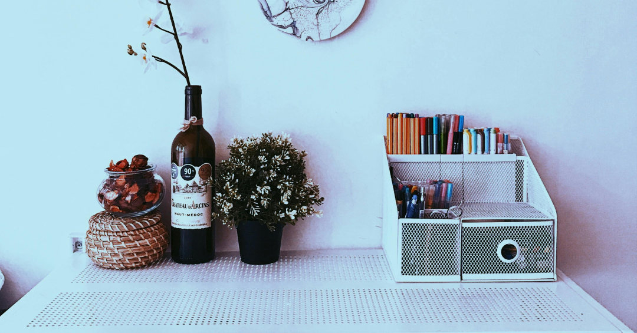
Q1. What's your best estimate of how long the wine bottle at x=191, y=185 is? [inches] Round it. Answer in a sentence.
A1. Judging from the image, the wine bottle at x=191, y=185 is about 12 inches long.

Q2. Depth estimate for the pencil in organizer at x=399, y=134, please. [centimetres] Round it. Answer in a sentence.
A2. The pencil in organizer at x=399, y=134 has a depth from the camera of 107 centimetres.

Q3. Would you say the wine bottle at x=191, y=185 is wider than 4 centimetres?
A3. Yes

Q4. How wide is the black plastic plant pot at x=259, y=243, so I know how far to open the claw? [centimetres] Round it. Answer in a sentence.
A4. The real width of the black plastic plant pot at x=259, y=243 is roughly 8 centimetres.

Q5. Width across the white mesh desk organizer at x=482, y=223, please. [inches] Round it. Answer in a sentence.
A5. Side to side, the width of the white mesh desk organizer at x=482, y=223 is about 11 inches.

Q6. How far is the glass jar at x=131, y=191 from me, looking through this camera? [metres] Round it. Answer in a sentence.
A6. From where the picture was taken, the glass jar at x=131, y=191 is about 1.01 metres away.

